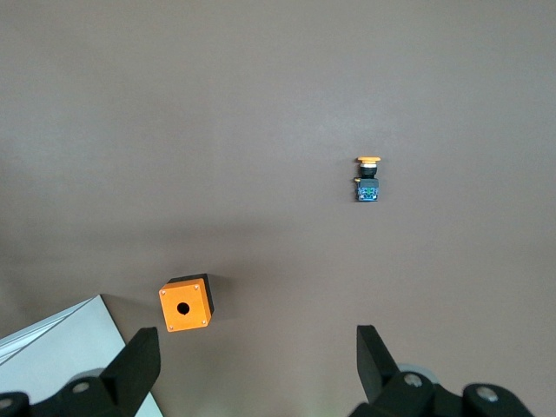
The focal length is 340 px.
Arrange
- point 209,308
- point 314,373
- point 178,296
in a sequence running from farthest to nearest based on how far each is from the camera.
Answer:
point 314,373 → point 209,308 → point 178,296

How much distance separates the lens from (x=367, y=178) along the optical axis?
23.01 inches

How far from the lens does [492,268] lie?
62.6cm

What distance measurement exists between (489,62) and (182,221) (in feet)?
2.004

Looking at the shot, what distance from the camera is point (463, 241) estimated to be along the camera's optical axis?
620 mm

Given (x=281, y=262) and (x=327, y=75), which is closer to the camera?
(x=327, y=75)

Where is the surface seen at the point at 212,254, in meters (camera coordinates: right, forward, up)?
(-0.126, 0.628, -0.084)

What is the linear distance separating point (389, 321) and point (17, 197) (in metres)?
0.736

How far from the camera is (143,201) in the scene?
2.021ft

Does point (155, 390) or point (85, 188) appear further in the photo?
point (155, 390)

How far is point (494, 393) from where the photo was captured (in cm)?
9.4

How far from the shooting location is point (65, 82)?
0.590 metres

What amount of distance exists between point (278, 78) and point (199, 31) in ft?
0.517

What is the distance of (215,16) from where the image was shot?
57.2cm

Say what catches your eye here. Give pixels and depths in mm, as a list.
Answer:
- orange cube (185,304): 587 mm

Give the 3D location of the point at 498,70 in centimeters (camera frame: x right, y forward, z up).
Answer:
(38.0, 57.9, 24.2)

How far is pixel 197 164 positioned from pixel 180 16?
0.255 meters

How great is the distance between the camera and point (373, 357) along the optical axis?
12.2 cm
